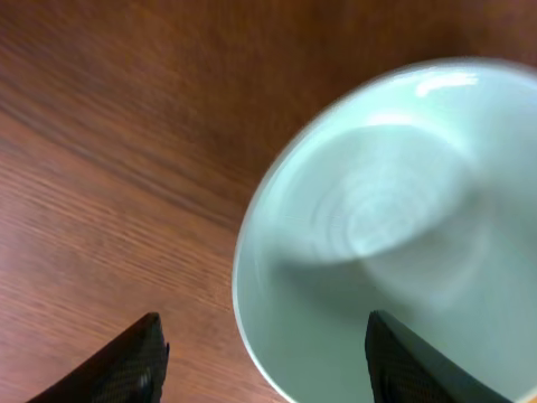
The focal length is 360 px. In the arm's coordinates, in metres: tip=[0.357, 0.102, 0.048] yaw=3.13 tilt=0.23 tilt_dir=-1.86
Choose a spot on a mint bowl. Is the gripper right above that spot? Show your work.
Mint bowl: at (436, 224)
Spot straight below the gripper: (258, 252)
Gap right in the image ≈ 0.076 m
Gap up in the image ≈ 0.011 m
Image right, in the arm's axes = (cos(yaw), sin(yaw)) = (cos(3.13), sin(3.13)) = (-1.000, 0.012)
Image up, in the arm's axes = (-sin(yaw), cos(yaw)) = (-0.012, -1.000)
Move = gap right × image right + gap up × image up = 0.076 × (-1.000, 0.012) + 0.011 × (-0.012, -1.000) = (-0.076, -0.010) m
New position = tip + move = (0.357, 0.102) + (-0.076, -0.010) = (0.281, 0.092) m
Length of the move = √((-0.076)² + (-0.010)²) = 0.077 m
Lined up (within 0.02 m)? 0.077 ≥ 0.02, so no
